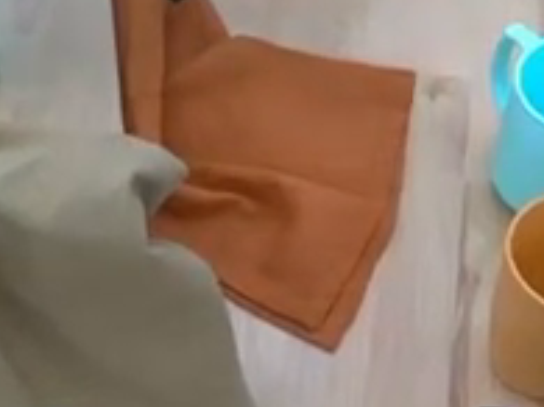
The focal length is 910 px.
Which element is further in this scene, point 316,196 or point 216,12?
point 216,12

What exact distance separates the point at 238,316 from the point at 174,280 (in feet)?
0.545

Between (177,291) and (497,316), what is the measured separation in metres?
0.185

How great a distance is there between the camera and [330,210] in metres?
0.575

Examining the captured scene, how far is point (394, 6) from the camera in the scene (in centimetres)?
71.9

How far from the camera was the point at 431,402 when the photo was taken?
0.505m

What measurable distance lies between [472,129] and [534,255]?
6.88 inches

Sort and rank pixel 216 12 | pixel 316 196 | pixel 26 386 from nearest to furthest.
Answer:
pixel 26 386
pixel 316 196
pixel 216 12

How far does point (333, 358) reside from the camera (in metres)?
0.522

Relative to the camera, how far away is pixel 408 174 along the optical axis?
613 millimetres

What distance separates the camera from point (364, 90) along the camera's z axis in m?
0.643

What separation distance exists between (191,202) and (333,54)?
0.578 feet

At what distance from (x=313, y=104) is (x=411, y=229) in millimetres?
117

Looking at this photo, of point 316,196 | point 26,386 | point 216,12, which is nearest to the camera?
point 26,386

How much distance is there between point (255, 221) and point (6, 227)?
0.249 metres

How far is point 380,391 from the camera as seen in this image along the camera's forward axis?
1.671 ft

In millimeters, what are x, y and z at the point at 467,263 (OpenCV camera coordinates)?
(119, 38, 567)

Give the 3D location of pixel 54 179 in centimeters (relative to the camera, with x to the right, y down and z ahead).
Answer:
(-8.7, -0.9, 35.8)

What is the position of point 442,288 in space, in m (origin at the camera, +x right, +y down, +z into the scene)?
(0.101, 0.052, 0.554)

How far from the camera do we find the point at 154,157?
1.221 ft

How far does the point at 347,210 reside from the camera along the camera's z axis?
0.577 meters

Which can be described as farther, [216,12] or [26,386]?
[216,12]
